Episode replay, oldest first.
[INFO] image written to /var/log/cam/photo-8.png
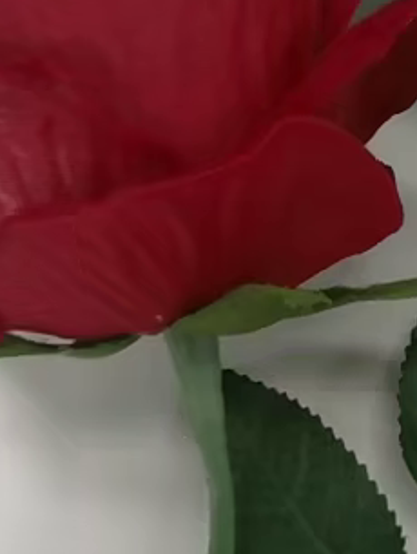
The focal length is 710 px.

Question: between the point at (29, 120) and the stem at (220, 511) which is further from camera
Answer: The stem at (220, 511).

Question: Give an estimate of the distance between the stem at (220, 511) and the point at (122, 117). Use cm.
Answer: About 6.8 cm.

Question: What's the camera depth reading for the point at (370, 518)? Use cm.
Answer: About 12.7 cm.

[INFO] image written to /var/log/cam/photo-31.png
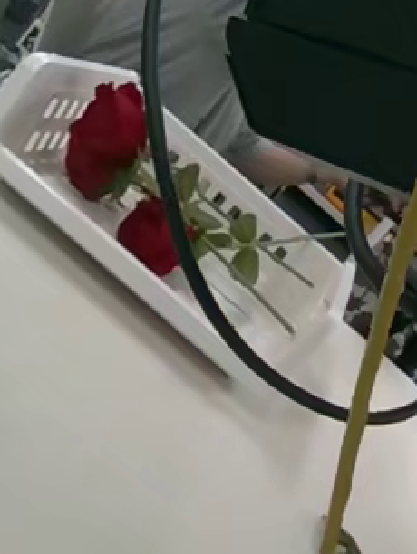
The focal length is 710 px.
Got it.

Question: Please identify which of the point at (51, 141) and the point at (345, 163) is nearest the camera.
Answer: The point at (345, 163).

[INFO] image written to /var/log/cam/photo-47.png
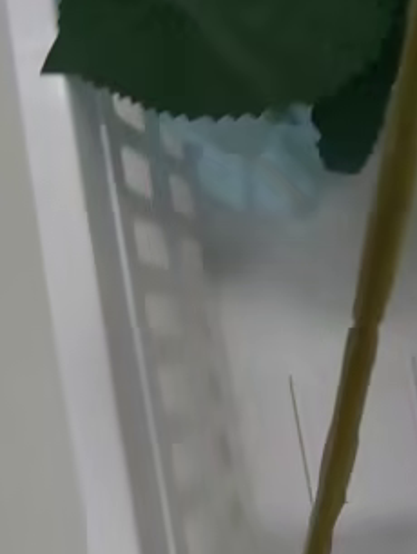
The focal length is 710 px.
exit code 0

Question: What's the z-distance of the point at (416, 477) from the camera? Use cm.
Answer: About 27.7 cm.

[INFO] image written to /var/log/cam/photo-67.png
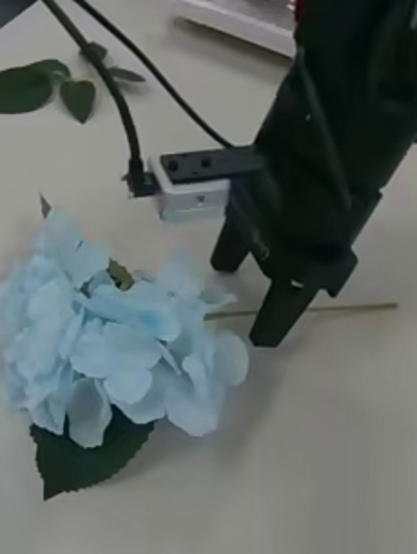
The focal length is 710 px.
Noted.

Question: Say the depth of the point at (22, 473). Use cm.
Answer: About 41.6 cm.

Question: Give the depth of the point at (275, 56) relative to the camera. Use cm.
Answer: About 78.3 cm.

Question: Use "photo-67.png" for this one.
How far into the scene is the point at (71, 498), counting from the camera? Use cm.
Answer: About 40.8 cm.

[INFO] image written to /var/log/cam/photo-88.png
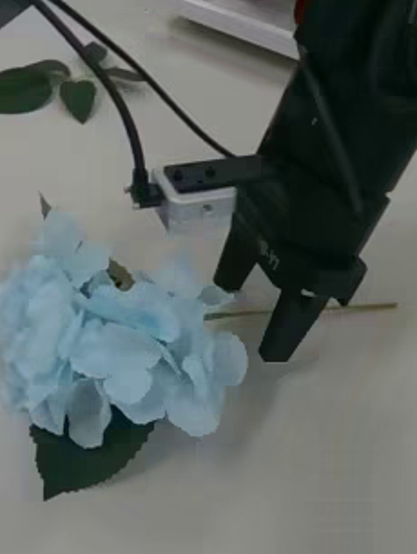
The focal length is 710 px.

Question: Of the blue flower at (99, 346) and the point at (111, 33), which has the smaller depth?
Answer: The blue flower at (99, 346).

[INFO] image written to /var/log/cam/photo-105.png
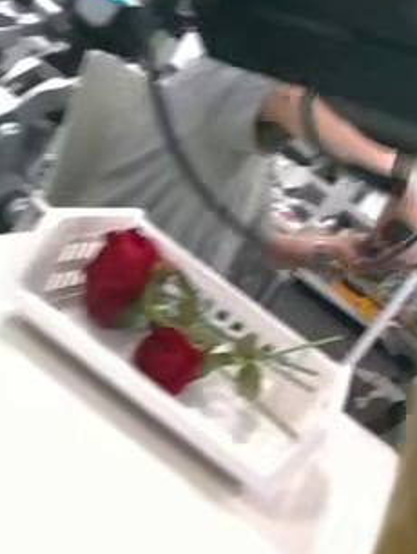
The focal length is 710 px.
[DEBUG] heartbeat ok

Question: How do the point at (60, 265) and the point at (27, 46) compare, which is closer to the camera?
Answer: The point at (60, 265).

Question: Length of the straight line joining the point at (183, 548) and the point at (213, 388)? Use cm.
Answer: About 32.7 cm.

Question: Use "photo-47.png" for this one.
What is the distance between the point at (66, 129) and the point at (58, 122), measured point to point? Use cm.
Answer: About 0.3 cm.

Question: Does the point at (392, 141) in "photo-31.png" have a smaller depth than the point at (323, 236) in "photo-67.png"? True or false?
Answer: True.

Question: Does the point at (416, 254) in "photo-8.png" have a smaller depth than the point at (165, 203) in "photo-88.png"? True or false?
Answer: True.

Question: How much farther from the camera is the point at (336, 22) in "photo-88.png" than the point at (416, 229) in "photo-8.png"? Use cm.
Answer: 22.0 cm.

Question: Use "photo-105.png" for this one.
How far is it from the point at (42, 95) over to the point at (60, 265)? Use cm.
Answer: About 159.7 cm.

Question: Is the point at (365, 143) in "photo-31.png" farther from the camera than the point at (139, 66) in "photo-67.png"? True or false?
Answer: False.

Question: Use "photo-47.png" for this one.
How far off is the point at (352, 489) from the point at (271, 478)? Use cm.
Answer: About 3.4 cm.

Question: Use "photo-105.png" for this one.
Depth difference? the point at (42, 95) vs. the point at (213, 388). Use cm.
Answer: About 138.6 cm.

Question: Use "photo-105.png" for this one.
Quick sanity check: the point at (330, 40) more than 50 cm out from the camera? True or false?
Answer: False.

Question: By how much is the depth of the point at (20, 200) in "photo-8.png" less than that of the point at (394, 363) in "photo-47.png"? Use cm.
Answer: 20.2 cm.

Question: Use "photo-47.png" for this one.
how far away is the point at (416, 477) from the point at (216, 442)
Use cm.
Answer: About 8.2 cm.

